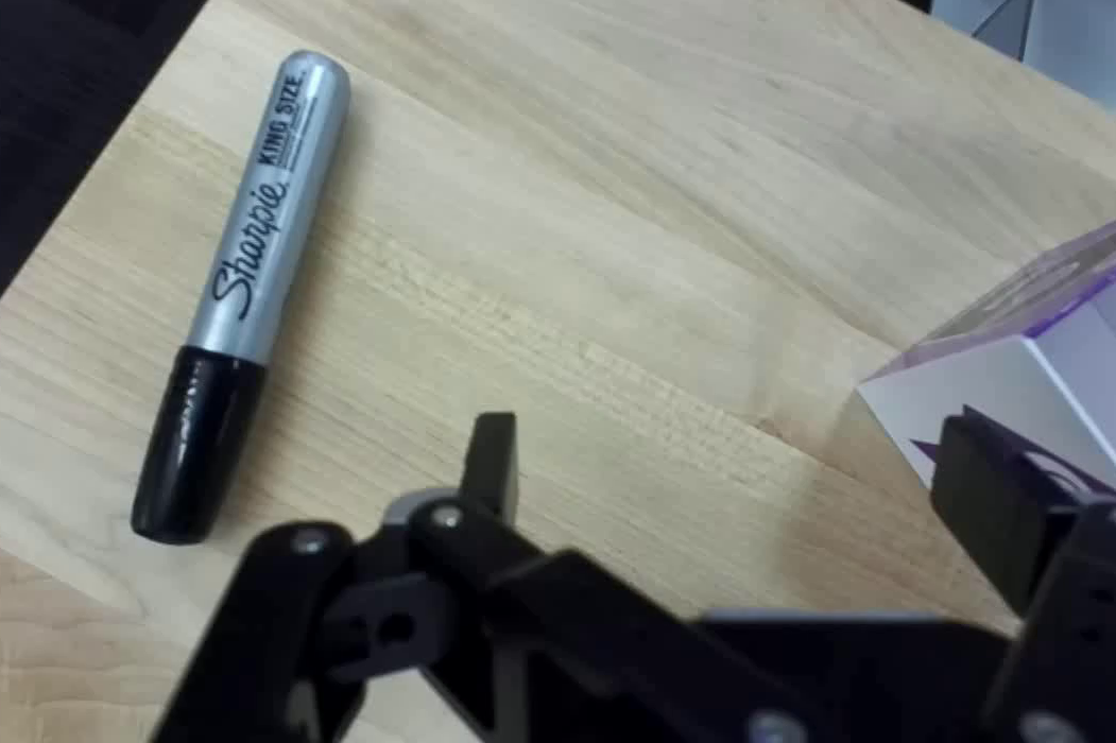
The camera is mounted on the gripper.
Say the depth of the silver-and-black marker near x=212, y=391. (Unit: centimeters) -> 20.1 centimeters
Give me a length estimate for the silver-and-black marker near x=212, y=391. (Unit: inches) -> 5.4 inches
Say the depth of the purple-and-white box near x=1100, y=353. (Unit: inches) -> 9.5 inches
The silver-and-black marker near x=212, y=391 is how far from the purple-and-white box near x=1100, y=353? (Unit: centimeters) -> 25.8 centimeters
